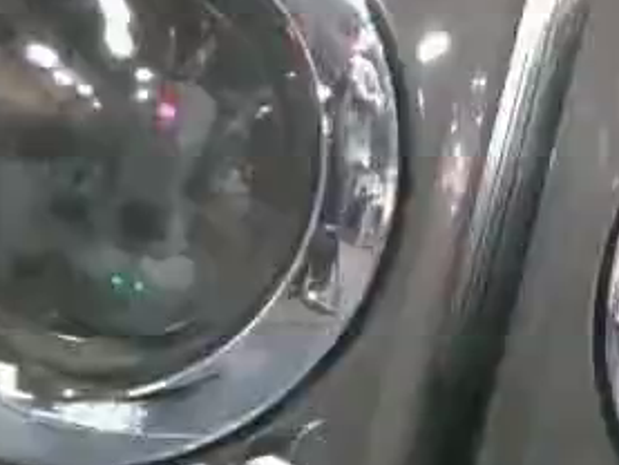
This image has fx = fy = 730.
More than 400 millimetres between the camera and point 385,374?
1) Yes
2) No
1

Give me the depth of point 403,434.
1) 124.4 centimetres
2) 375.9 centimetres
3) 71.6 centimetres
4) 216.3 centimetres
3

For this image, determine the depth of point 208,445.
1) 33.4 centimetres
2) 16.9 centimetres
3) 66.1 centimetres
3

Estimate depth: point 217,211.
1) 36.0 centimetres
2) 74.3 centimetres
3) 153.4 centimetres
2

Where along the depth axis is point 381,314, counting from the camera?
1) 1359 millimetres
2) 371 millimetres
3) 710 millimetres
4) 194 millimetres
3

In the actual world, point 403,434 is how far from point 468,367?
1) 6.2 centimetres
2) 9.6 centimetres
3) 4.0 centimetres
2

